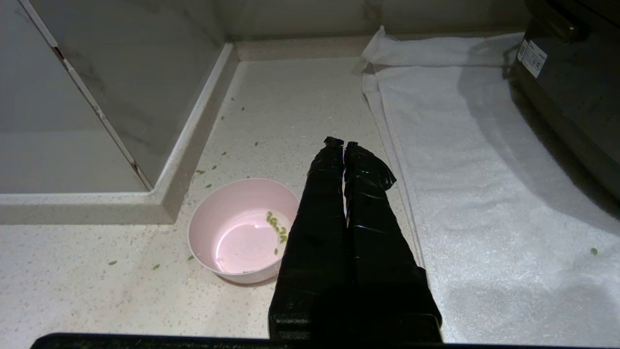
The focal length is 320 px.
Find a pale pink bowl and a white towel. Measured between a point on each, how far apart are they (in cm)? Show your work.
Pale pink bowl: pixel (233, 239), depth ≈ 36.0 cm
White towel: pixel (515, 214), depth ≈ 35.8 cm
Gap across the image ≈ 32.1 cm
Depth gap = 36.0 - 35.8 = 0.2 cm
Total distance = √(gap across the image² + depth gap²) = √(32.1² + 0.2²) = 32.1 cm
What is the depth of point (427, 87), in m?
0.527
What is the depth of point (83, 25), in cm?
27.2
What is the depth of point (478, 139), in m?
0.442
